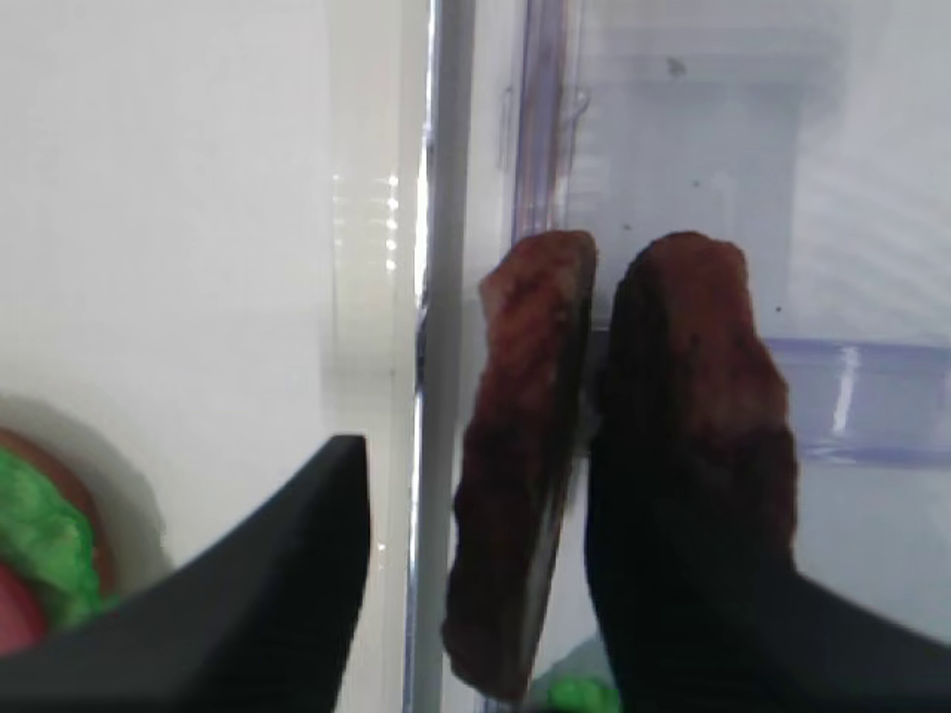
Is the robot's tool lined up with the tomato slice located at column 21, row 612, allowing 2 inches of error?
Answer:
no
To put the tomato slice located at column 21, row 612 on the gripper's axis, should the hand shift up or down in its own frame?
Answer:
For pointing at the tomato slice located at column 21, row 612, the required vertical shift in the end effector's frame is down.
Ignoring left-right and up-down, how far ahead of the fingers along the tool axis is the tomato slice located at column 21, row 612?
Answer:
Projected onto the approach axis, the distance from the fingertips to the tomato slice located at column 21, row 612 comes to 1.5 inches.
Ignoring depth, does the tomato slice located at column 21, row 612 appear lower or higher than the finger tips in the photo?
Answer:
The tomato slice located at column 21, row 612 is lower in the photo.
